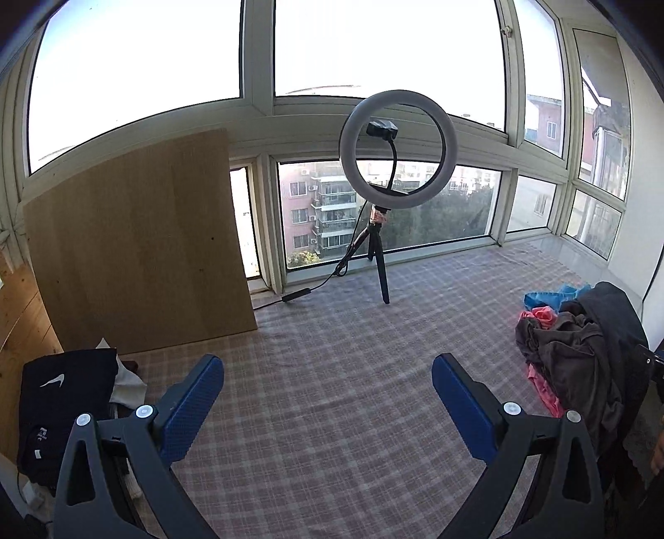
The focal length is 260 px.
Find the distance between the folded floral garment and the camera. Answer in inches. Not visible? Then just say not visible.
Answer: not visible
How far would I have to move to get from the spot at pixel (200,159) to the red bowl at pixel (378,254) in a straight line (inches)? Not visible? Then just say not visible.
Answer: not visible
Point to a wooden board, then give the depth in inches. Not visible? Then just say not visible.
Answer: (141,244), 15.1 inches
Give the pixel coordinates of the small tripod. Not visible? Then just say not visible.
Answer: (394,166)
